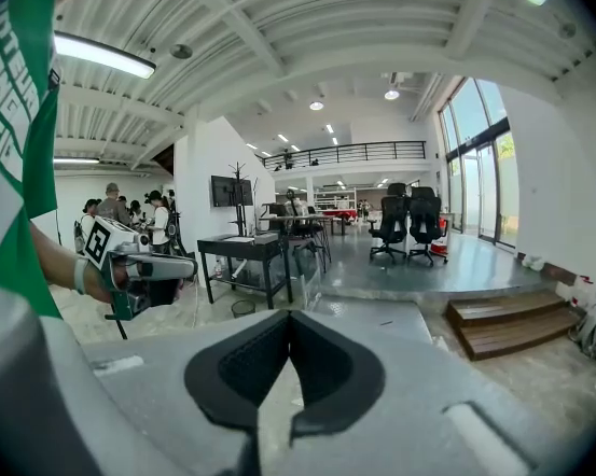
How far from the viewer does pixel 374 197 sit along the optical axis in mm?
7703

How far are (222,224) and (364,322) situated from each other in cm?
337.8

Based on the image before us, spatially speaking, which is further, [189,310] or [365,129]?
[365,129]

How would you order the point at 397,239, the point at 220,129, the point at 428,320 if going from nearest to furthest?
the point at 428,320, the point at 397,239, the point at 220,129

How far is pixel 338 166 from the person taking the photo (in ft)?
21.825

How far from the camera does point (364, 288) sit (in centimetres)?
170.5

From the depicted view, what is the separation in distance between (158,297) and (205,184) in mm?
2554

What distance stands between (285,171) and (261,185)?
2901 millimetres

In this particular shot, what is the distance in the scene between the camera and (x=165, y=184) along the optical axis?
14.458ft

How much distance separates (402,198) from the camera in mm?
2131

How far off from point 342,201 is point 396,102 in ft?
16.859

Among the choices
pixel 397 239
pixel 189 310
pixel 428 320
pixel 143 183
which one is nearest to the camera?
pixel 428 320

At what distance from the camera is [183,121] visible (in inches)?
78.45

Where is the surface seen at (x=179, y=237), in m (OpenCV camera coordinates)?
(-1.888, 0.006, 2.235)

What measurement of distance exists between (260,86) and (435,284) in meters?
3.088

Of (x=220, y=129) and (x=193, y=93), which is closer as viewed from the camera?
(x=193, y=93)

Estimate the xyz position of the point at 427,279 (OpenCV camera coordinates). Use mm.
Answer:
(1575, 514, 1686)

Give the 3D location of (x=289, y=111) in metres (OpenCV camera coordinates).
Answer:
(-0.343, -5.915, 6.401)

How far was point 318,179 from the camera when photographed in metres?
7.316

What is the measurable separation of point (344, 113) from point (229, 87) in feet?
21.157

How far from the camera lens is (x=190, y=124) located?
191.4 cm

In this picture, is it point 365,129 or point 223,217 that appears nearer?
point 223,217

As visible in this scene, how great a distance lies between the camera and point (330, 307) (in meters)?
1.580
